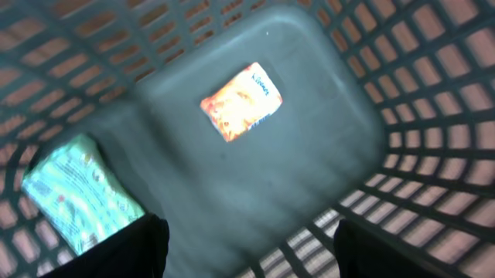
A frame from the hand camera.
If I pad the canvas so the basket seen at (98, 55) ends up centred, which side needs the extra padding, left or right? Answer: left
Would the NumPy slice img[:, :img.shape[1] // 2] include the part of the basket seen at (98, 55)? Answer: yes
